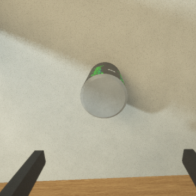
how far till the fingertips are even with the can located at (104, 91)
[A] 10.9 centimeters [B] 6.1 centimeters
[A]
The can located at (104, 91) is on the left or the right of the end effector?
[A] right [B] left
[B]
